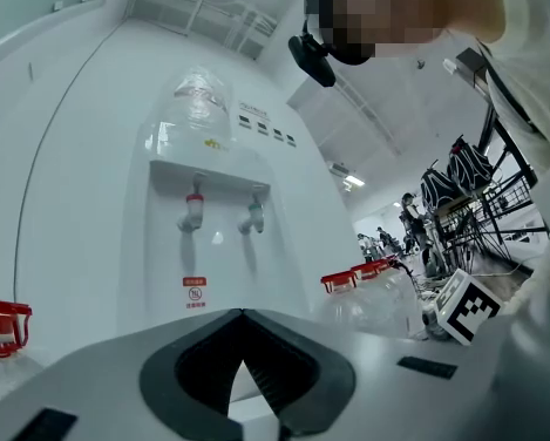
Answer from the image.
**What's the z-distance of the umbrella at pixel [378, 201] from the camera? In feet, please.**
I can't see the umbrella here.

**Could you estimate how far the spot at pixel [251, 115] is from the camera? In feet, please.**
about 3.6 ft

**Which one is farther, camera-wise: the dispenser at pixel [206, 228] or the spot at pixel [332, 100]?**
the spot at pixel [332, 100]

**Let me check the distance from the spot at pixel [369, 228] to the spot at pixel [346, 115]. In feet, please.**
about 16.2 ft

